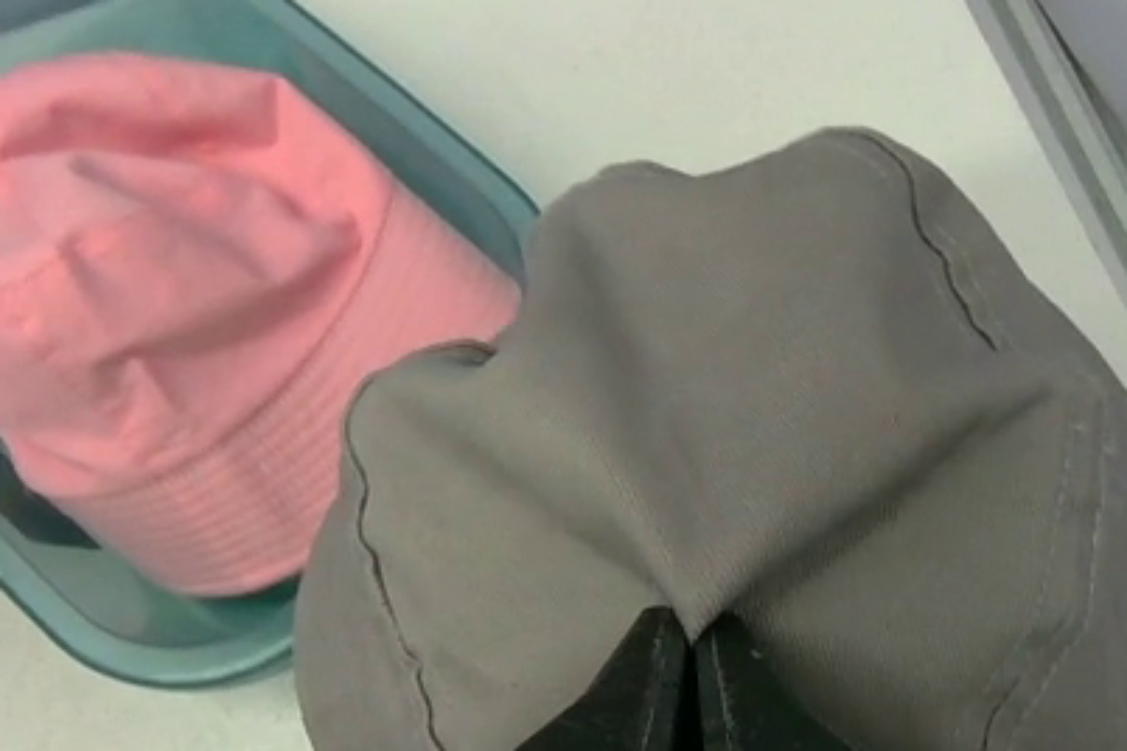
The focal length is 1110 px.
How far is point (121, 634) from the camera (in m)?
0.413
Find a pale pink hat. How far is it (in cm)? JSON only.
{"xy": [147, 259], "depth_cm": 39.8}
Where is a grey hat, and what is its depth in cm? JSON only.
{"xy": [783, 396], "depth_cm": 15.5}
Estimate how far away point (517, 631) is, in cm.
15.2
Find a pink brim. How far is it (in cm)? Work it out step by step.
Location: (222, 525)
Endpoints: (142, 567), (485, 258)
Span in the image = sqrt((485 - 142)^2 + (567 - 258)^2) = 462 px
True span: about 18.7 cm
Depth = focal length * true span / span in the image = 1110 * 18.7 / 462 = 44.9 cm
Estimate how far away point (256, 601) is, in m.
0.449
